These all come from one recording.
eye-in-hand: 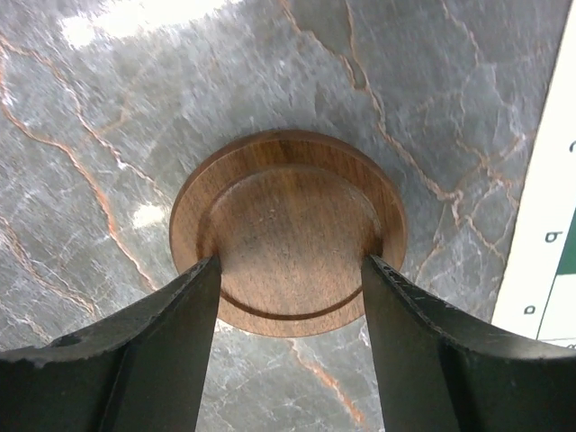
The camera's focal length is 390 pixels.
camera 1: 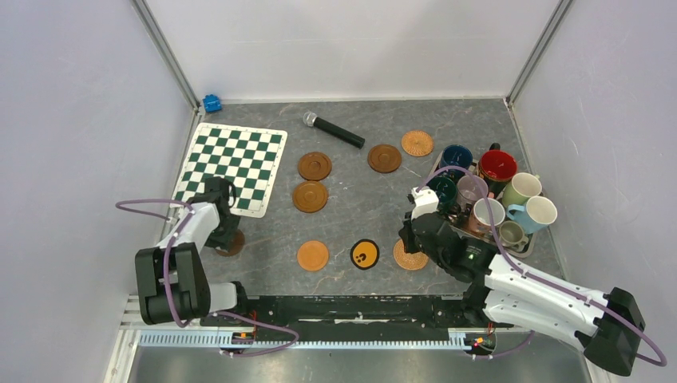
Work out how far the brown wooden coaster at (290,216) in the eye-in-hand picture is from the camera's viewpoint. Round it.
roughly 14 cm
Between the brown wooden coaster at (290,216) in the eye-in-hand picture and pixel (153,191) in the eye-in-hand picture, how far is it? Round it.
roughly 5 cm
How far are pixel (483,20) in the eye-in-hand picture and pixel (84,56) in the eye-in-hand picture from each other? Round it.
roughly 12 cm
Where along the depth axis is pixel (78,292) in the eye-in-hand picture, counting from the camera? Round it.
roughly 17 cm
